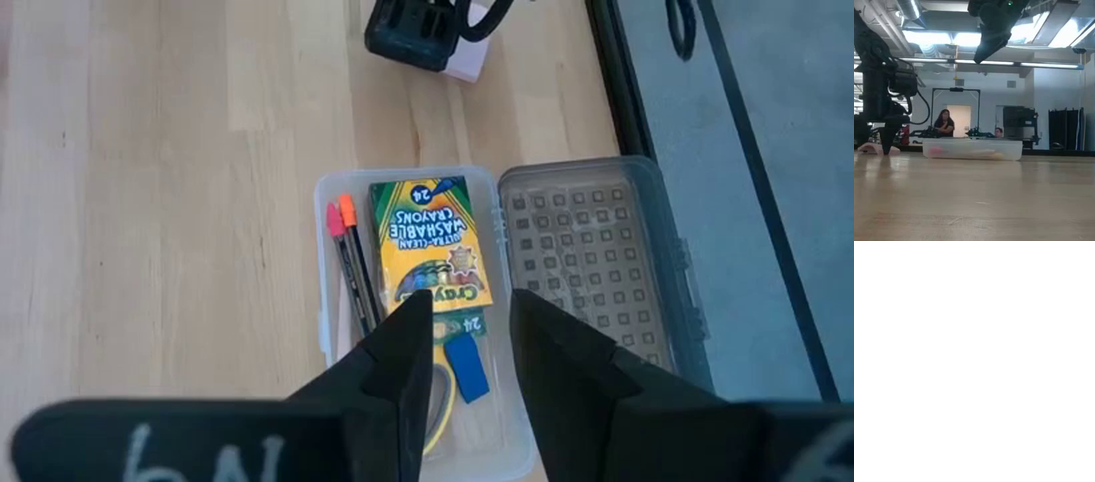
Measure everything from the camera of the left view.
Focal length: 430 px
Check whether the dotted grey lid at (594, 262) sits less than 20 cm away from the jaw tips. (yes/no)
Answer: No.
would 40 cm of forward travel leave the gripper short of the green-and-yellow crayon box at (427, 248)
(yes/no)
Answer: No.
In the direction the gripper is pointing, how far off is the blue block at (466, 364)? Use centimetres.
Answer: That'd be 16.0 cm.
